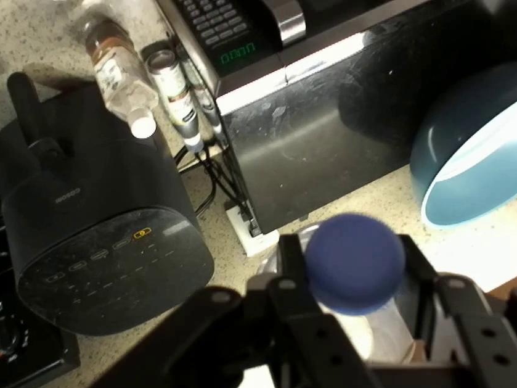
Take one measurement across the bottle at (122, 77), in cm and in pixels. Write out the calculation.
Actual size ≈ 6.4 cm
Edge pixels: (100, 88), (143, 67)
Apparent size = √((143 − 100)² + (88 − 67)²) = 48 px
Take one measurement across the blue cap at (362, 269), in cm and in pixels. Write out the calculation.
Actual size ≈ 3.1 cm
Edge pixels: (308, 242), (398, 287)
Apparent size = √((398 − 308)² + (287 − 242)²) = 101 px
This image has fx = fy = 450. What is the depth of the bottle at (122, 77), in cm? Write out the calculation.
Depth = focal length × actual size ÷ apparent size = 450 × 6.4 ÷ 48 = 60.0 cm
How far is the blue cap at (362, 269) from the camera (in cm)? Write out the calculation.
Depth = focal length × actual size ÷ apparent size = 450 × 3.1 ÷ 101 = 13.8 cm
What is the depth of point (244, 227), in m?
0.866
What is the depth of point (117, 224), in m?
0.583
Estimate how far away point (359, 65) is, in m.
0.569
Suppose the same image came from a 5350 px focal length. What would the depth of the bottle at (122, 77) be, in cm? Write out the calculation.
Depth = focal length × actual size ÷ apparent size = 5350 × 6.4 ÷ 48 = 713.3 cm
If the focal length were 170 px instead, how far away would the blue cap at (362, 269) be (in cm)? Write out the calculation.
Depth = focal length × actual size ÷ apparent size = 170 × 3.1 ÷ 101 = 5.2 cm
